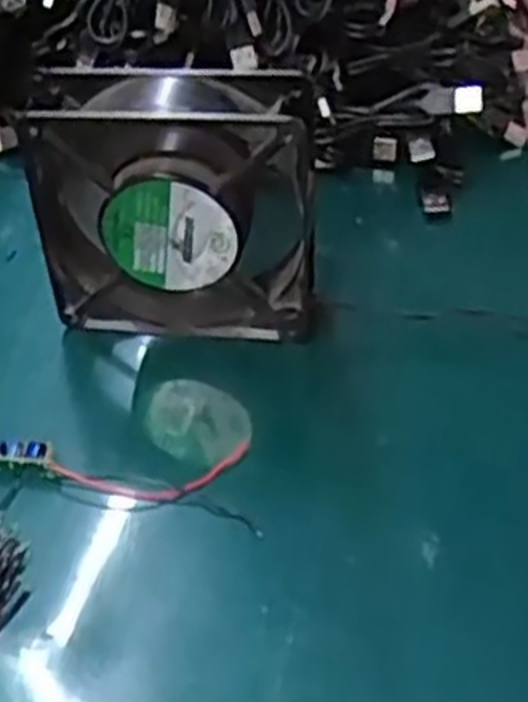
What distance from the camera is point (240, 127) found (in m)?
0.40

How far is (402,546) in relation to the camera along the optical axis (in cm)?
39.2

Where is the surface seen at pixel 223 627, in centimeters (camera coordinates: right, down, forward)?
(-1.5, 9.9, 36.6)

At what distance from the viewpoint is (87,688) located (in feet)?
1.15

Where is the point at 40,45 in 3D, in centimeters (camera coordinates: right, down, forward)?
(-13.7, -18.8, 61.0)

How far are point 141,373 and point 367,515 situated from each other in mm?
153

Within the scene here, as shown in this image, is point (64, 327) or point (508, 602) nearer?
point (508, 602)

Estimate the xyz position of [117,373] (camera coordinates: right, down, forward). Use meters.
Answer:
(-0.074, 0.011, 0.509)

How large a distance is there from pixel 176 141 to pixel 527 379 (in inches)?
7.20

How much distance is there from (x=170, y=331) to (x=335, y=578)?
0.509 ft

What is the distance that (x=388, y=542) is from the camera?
39.3 cm

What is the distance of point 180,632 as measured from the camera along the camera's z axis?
36.5 centimetres

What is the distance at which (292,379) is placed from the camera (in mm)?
475

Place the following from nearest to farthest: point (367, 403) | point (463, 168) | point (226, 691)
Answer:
1. point (226, 691)
2. point (367, 403)
3. point (463, 168)

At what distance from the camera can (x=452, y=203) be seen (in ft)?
1.76

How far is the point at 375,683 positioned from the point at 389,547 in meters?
0.06

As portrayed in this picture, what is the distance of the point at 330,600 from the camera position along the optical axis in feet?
1.23

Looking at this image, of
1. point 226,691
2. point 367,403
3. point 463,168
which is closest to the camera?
point 226,691

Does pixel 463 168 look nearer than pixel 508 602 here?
No

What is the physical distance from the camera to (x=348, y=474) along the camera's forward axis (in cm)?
42.3

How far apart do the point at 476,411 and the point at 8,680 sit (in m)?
0.22

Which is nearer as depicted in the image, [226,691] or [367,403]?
[226,691]

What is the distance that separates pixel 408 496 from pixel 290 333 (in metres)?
0.10
